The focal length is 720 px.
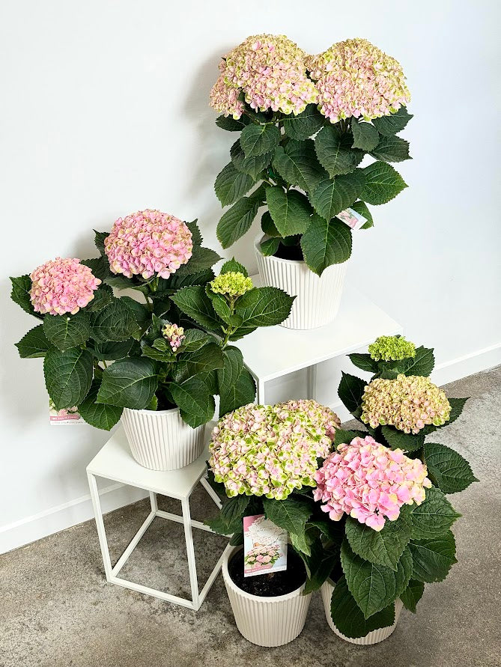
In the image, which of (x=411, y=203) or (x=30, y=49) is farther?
(x=411, y=203)

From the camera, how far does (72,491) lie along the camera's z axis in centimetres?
214

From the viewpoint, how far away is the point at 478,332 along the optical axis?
2691mm

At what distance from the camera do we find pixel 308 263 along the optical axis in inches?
64.7

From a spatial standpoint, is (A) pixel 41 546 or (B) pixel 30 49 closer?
(B) pixel 30 49

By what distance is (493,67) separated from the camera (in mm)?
2172

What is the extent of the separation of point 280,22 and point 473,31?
65 centimetres

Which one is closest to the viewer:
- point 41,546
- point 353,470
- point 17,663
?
point 353,470

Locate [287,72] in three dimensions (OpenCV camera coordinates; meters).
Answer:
(0.08, -0.55, 1.52)

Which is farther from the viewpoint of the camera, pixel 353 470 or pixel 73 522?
pixel 73 522

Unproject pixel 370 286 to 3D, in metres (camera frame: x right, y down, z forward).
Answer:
(0.39, -0.15, 2.34)

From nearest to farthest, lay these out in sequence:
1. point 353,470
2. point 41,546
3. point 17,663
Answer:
point 353,470 < point 17,663 < point 41,546

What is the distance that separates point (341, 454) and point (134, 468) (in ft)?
1.86

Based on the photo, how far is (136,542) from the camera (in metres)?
2.09

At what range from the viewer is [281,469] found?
1.50 meters

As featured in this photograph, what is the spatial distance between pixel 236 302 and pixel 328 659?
2.99 feet

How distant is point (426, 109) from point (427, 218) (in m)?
0.36

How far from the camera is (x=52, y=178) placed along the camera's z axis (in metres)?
1.70

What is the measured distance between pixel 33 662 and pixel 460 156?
1.90 m

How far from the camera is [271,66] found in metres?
1.52

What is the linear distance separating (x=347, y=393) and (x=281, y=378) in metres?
0.54

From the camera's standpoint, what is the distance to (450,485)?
161 cm

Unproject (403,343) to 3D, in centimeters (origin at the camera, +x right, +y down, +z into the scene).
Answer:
(35, 2, 164)
